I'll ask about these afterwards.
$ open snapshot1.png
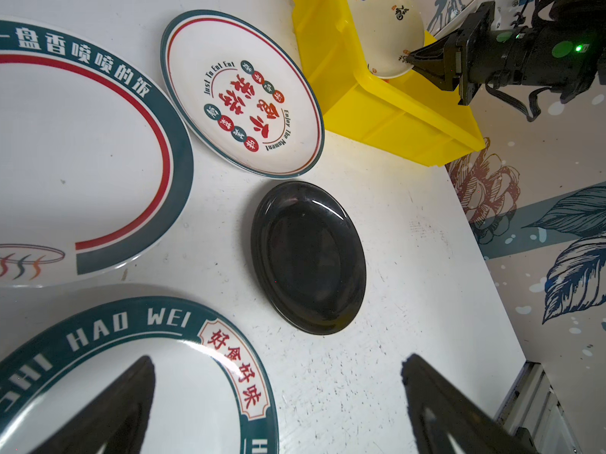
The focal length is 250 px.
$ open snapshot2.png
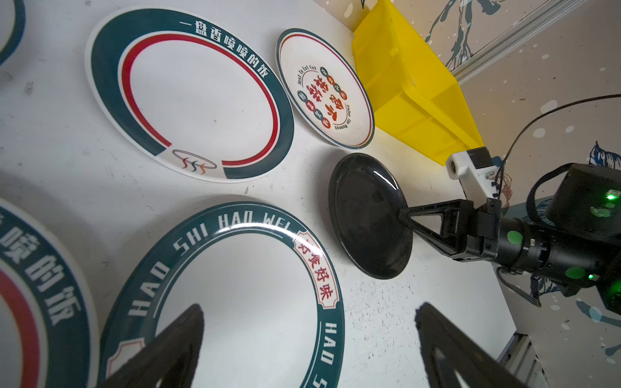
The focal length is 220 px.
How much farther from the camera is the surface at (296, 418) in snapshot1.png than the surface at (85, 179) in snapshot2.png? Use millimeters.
73
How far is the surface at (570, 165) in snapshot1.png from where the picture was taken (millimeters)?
541
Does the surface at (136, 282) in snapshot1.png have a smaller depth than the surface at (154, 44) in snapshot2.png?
yes
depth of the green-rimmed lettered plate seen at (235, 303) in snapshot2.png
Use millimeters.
175
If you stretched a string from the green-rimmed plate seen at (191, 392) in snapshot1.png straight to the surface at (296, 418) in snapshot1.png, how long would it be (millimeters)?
97
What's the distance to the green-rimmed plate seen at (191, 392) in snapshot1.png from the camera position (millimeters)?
171
